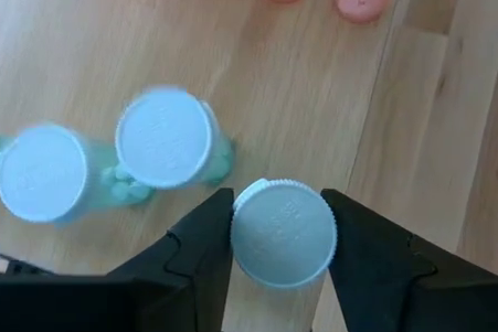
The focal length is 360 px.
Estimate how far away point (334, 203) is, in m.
0.09
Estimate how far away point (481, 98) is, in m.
0.29
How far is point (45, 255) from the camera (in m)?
0.16
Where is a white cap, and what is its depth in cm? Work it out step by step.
Location: (284, 225)
Opposite edges: (281, 288), (285, 180)
Size in pixels = sqrt((285 - 281)^2 + (288 - 180)^2) = 108 px
Physical size ≈ 2.6 cm
Depth = focal length * physical size / size in pixels = 360 * 2.6 / 108 = 8.7 cm
